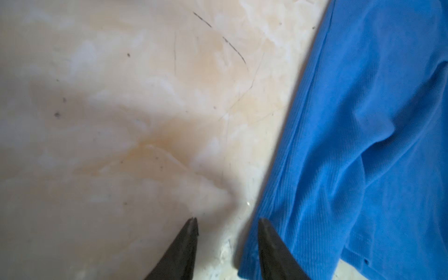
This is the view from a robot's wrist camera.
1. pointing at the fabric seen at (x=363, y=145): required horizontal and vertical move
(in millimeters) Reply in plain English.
Roughly 118 mm right and 23 mm up.
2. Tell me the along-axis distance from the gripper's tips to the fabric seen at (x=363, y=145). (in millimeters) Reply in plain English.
I'd say 54 mm.
